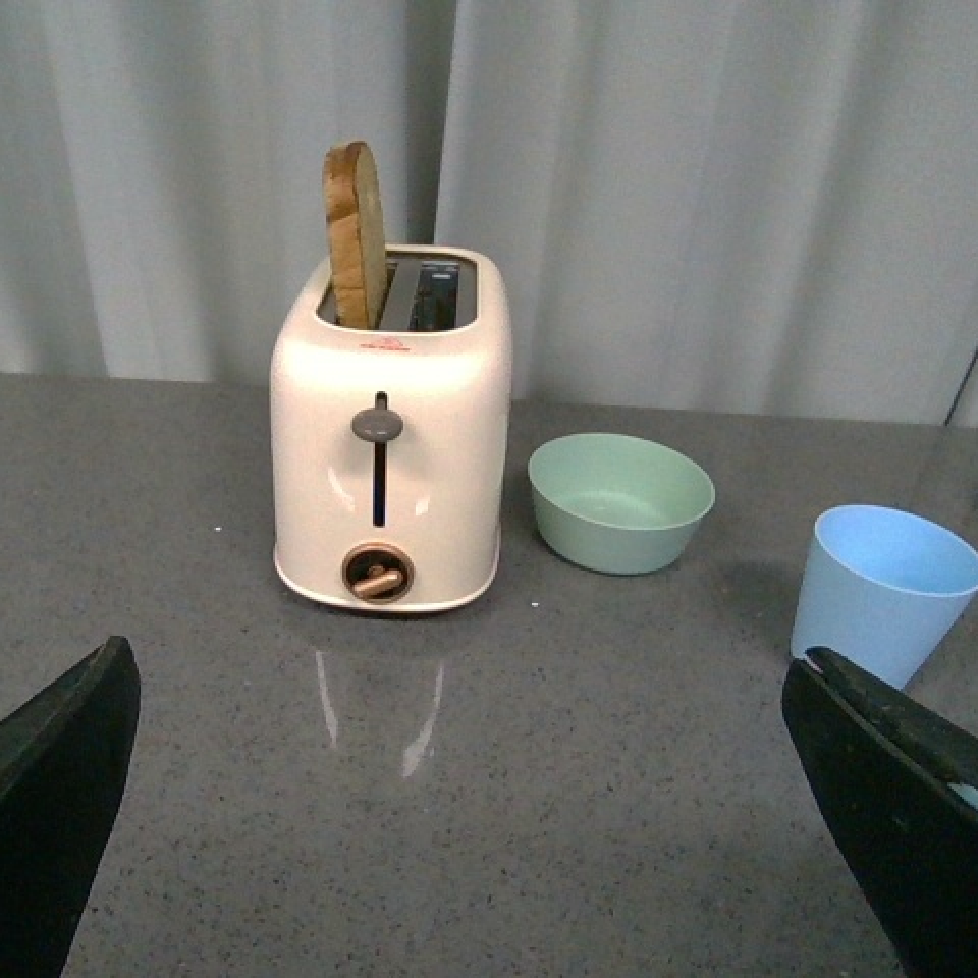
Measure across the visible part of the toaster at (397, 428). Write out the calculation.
Actual span ~ 12.1 cm
Opposite edges: (272, 428), (506, 428)
Span in pixels = 506 - 272 = 234 px
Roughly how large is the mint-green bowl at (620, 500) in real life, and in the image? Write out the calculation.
Actual span ~ 11.4 cm
Opposite edges: (534, 504), (712, 504)
Span in pixels = 712 - 534 = 178 px
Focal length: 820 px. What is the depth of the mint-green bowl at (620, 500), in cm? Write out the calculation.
Depth = focal length * actual span / span in pixels = 820 * 11.4 / 178 = 52.5 cm
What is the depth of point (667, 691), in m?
0.432
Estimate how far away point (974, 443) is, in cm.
69.1
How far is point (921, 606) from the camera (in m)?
0.385
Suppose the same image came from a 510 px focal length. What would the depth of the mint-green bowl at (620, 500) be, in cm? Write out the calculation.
Depth = focal length * actual span / span in pixels = 510 * 11.4 / 178 = 32.7 cm
